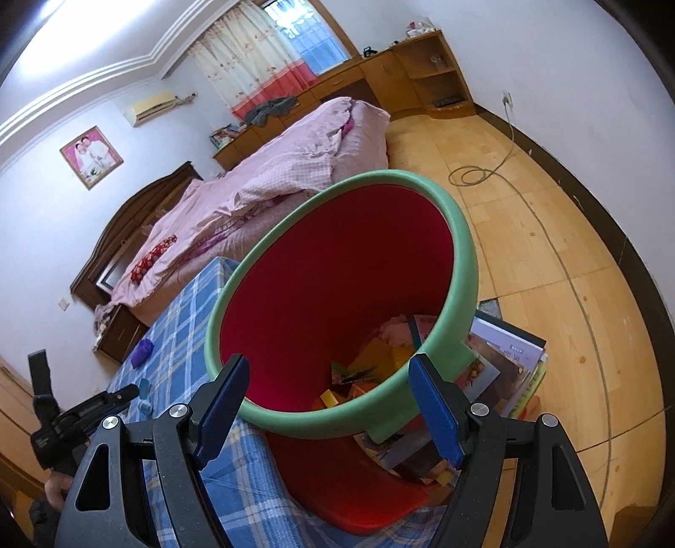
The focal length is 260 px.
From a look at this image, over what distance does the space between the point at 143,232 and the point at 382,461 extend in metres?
2.675

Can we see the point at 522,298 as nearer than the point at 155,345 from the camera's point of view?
No

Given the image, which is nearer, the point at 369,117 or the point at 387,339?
the point at 387,339

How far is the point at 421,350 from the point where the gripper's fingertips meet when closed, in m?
0.045

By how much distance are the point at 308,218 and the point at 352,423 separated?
0.231 metres

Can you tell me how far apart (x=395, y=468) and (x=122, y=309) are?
208.2 centimetres

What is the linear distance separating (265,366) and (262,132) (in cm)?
333.6

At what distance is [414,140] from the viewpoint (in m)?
1.769

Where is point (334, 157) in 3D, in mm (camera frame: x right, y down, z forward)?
(8, -420, 757)

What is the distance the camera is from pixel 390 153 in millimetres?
1805

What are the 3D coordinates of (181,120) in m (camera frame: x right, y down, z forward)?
(-2.090, -2.336, 2.608)

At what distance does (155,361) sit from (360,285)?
355 mm

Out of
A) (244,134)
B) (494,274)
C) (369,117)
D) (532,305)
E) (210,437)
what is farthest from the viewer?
(244,134)

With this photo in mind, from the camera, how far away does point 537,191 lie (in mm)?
806

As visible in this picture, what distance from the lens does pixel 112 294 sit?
1605mm

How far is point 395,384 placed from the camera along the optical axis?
123 mm

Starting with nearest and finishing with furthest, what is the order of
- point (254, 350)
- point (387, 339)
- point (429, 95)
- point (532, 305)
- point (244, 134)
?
point (254, 350), point (387, 339), point (532, 305), point (429, 95), point (244, 134)

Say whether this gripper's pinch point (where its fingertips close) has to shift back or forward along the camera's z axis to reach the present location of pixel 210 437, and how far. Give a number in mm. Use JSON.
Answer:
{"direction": "back", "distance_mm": 62}

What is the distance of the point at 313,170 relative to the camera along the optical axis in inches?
28.15

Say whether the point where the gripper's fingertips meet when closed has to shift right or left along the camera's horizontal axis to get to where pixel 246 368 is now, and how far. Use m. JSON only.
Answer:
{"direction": "left", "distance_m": 0.039}

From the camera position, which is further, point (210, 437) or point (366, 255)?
point (366, 255)

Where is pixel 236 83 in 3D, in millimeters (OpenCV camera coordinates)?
(-1268, -2735, 2495)

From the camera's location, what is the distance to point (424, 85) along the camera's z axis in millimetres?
1760

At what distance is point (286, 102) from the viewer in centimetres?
245.3

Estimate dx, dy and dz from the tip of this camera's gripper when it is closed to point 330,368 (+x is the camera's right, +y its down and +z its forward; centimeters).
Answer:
(-0.3, 8.2, 24.9)

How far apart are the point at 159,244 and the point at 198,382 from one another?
160.4 cm

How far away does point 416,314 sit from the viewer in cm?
37.5
